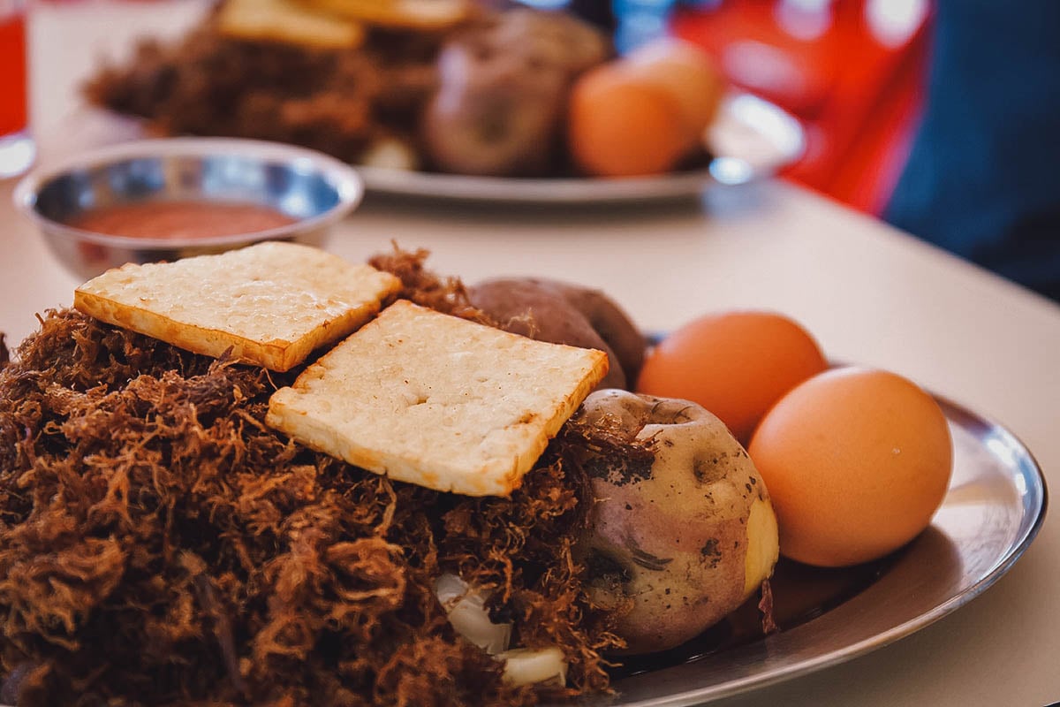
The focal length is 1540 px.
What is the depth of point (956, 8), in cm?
62.2
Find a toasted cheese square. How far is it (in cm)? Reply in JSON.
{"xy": [438, 399], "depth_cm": 32.0}
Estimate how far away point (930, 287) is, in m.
0.547
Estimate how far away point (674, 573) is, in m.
0.324
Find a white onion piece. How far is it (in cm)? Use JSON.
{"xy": [471, 614], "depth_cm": 31.3}
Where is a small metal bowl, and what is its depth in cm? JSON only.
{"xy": [185, 182], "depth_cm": 49.9}
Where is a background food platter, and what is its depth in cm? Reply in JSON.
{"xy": [728, 141], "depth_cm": 67.2}
